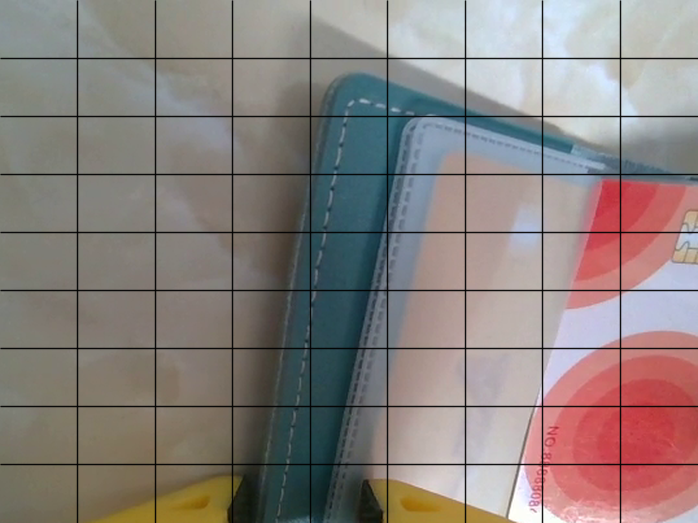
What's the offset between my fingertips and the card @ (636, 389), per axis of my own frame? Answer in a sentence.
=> The move is 7.4 centimeters right, 0.7 centimeters up and 2.6 centimeters forward.
